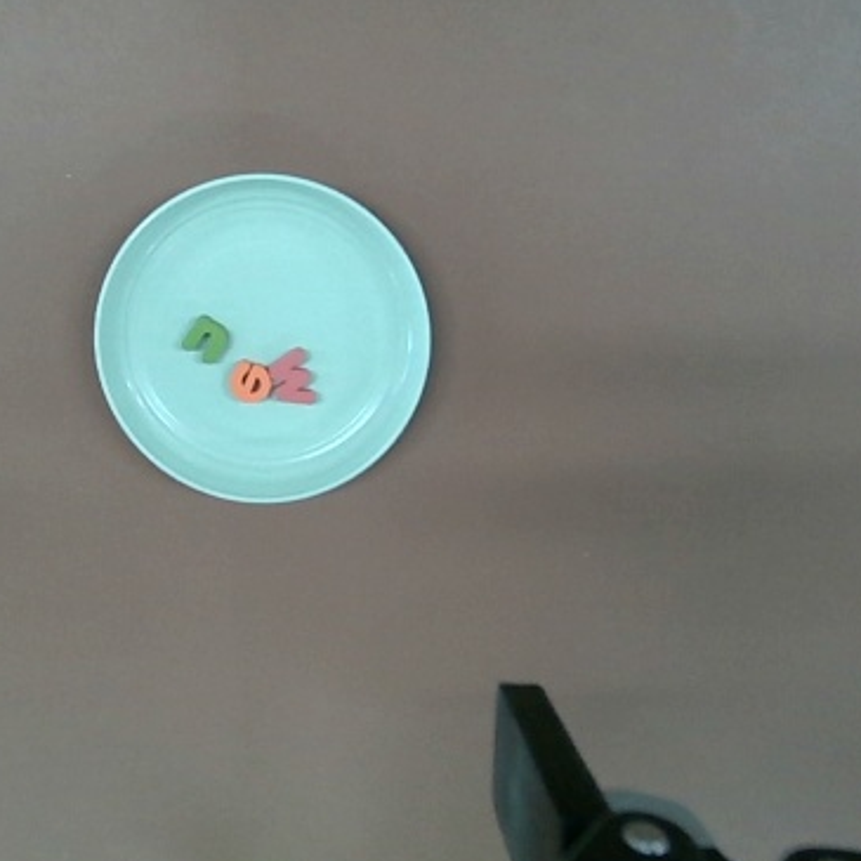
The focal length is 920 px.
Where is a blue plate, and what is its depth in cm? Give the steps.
Location: (281, 260)
Endpoints: (95, 338), (428, 338)
Size in the image = 428 - 95 = 333 px
Actual size ≈ 19.8 cm
Distance = focal length * actual size / size in the image = 920 * 19.8 / 333 = 54.7 cm
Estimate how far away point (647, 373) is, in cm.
56.4
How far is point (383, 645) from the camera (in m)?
0.61
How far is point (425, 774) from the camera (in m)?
0.63
